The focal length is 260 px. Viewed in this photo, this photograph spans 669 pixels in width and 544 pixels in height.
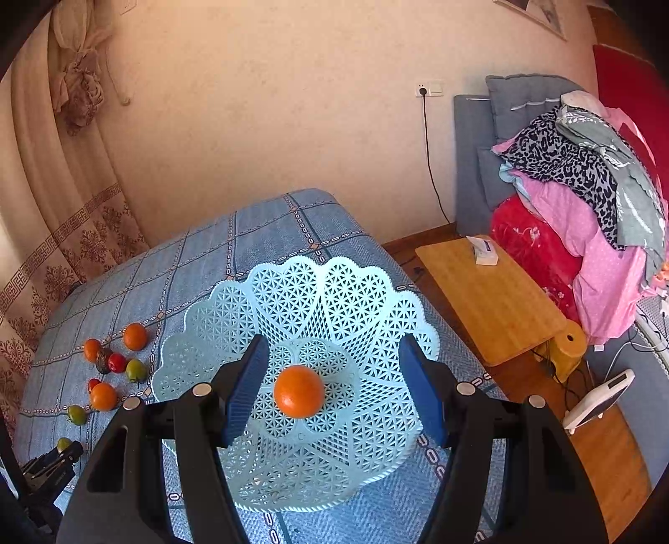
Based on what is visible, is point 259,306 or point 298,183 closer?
point 259,306

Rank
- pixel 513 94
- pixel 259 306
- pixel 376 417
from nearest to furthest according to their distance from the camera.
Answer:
1. pixel 376 417
2. pixel 259 306
3. pixel 513 94

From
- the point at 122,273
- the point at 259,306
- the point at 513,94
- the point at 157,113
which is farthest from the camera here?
the point at 513,94

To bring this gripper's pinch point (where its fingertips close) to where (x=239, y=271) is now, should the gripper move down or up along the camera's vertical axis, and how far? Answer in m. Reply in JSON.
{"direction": "up", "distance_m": 0.040}

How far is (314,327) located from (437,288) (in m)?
0.735

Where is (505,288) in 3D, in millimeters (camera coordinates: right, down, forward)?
(614, 52, 759)

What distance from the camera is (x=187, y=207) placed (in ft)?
3.425

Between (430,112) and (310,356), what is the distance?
133.8cm

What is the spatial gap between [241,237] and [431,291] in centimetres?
80.5

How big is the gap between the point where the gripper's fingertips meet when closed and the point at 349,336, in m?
0.102

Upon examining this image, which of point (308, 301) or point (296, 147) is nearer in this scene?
point (308, 301)

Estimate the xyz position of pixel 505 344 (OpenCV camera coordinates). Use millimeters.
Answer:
(507, 205, 606)

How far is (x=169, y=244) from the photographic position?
19.87 inches

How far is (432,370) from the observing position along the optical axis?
0.085 meters

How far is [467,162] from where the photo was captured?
115.7 cm

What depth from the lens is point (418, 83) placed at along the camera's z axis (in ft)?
3.145

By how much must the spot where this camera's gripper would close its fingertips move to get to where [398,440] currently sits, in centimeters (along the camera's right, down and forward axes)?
(3.7, 5.9, -0.7)

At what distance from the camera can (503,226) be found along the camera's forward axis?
3.439 ft

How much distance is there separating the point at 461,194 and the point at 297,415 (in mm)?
1507

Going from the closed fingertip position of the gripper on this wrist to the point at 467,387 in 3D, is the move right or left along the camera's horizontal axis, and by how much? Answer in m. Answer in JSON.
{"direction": "right", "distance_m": 0.045}

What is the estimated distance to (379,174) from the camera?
1209 mm

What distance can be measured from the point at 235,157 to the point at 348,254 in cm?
92.8

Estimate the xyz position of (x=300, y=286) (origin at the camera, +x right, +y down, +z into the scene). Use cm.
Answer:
(-3.1, 1.2, 25.4)

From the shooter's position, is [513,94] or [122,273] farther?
[513,94]

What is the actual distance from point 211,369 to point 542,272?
122.1cm

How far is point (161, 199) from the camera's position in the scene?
978 millimetres

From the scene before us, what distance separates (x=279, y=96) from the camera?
2.898 ft
